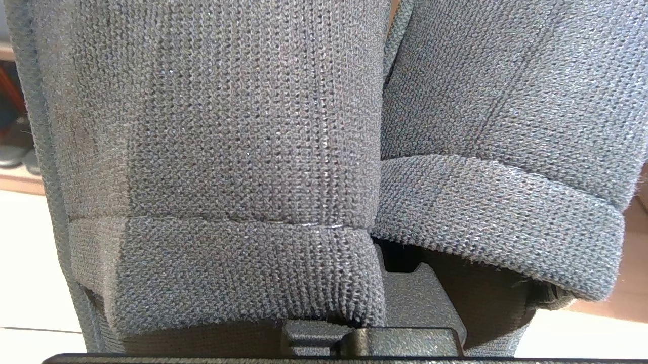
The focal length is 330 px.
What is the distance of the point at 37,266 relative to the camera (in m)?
0.737

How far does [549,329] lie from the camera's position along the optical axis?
0.720 meters

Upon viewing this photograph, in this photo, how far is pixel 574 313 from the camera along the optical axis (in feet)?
2.444

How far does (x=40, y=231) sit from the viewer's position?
792mm

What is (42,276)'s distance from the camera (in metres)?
0.723

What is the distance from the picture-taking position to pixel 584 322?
2.411 feet

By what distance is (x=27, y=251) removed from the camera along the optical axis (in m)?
0.758

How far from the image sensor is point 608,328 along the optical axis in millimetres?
729
